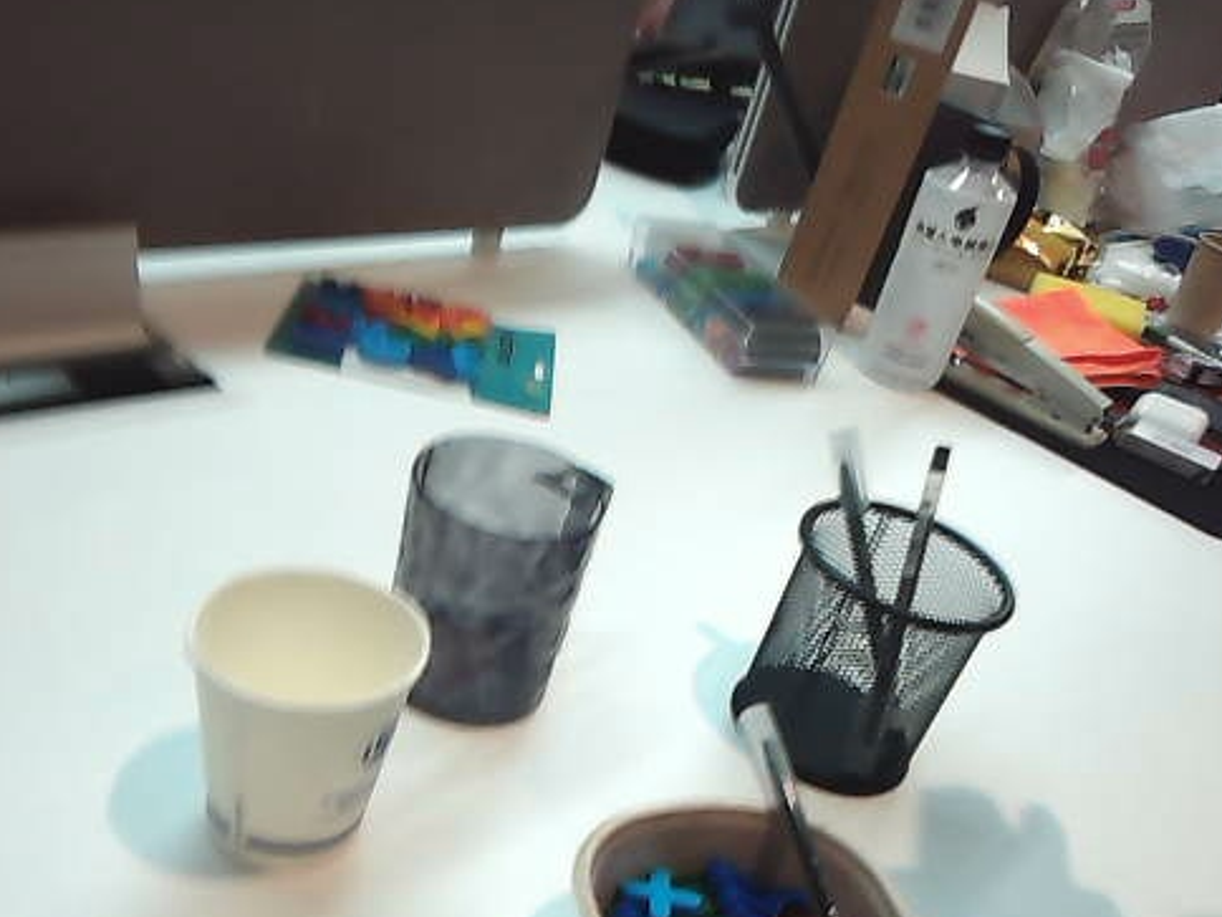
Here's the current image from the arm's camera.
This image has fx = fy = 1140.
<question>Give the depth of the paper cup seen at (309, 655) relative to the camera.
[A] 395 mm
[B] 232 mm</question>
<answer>[A]</answer>
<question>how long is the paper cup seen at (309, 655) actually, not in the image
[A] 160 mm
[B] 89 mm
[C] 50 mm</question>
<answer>[B]</answer>
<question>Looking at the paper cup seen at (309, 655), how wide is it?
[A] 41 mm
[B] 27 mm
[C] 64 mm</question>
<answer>[C]</answer>
